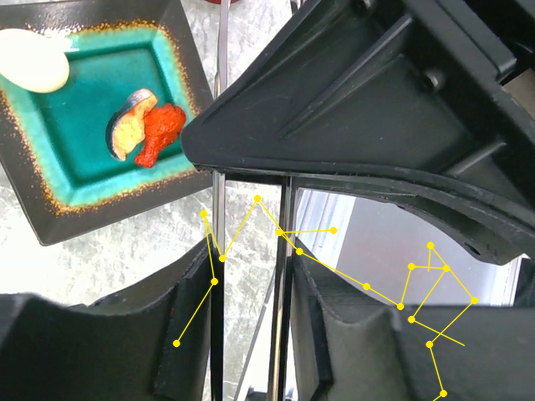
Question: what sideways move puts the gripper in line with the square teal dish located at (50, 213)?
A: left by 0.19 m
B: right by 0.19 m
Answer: A: left by 0.19 m

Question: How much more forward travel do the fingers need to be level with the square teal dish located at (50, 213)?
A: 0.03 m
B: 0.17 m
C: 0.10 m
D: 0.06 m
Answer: C: 0.10 m

